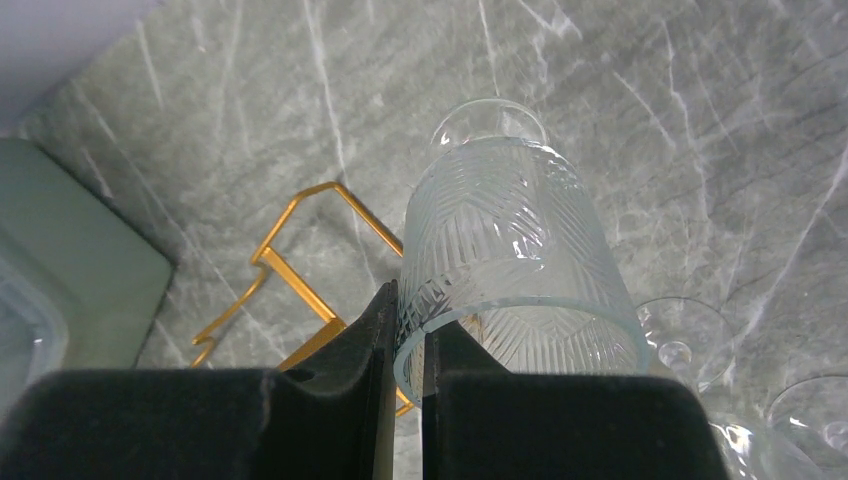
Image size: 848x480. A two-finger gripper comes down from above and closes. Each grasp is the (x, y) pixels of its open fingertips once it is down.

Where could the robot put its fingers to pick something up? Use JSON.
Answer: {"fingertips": [[295, 187], [321, 224]]}

